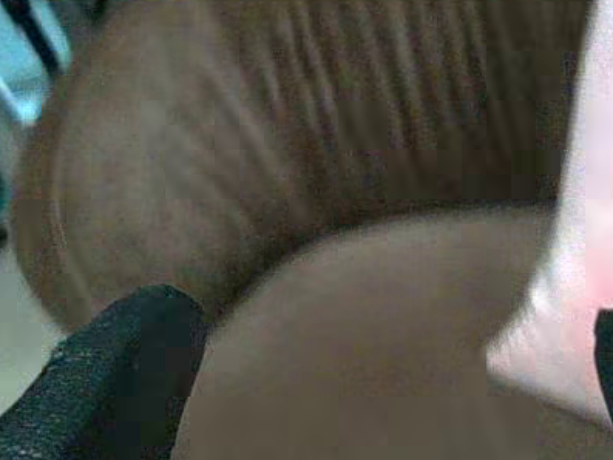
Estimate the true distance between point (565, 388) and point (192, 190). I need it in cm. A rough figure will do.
~43 centimeters.
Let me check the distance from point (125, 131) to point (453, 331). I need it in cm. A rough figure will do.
~39 centimeters.
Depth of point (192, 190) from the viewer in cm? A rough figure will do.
~70 centimeters.
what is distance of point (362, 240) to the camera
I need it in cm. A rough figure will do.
~77 centimeters.
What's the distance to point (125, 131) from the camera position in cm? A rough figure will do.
~67 centimeters.
